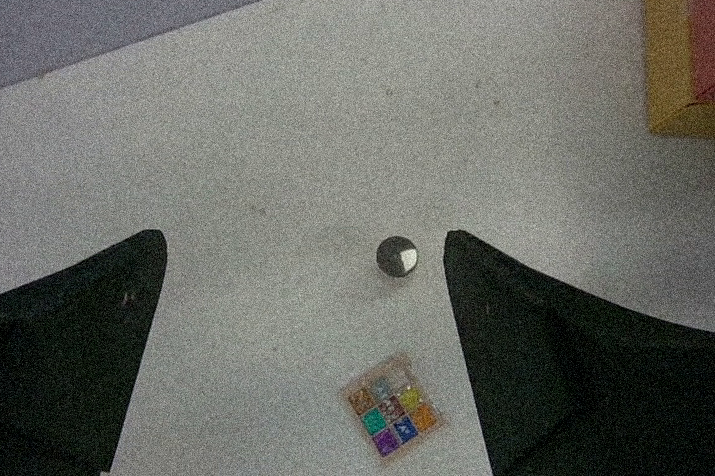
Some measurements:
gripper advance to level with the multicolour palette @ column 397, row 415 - 0.029 meters
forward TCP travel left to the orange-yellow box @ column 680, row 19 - 0.293 meters
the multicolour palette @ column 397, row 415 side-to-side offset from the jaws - Right 0.072 meters
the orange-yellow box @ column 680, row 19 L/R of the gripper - Right
